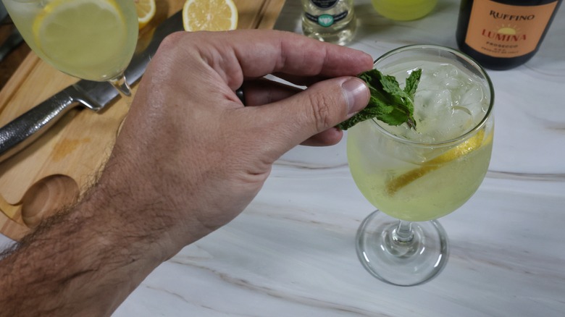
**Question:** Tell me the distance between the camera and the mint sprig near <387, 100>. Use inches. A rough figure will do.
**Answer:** approximately 20 inches

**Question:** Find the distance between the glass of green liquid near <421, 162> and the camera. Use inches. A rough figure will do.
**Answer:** approximately 19 inches

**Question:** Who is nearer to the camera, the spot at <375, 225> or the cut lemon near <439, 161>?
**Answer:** the cut lemon near <439, 161>

